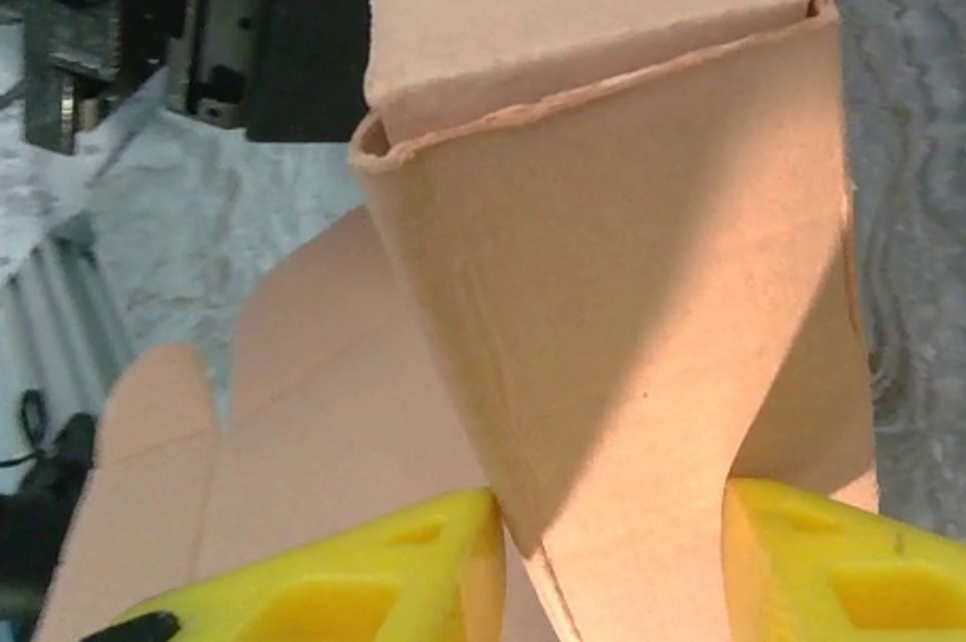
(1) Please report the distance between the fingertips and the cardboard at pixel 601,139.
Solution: approx. 4.9 cm
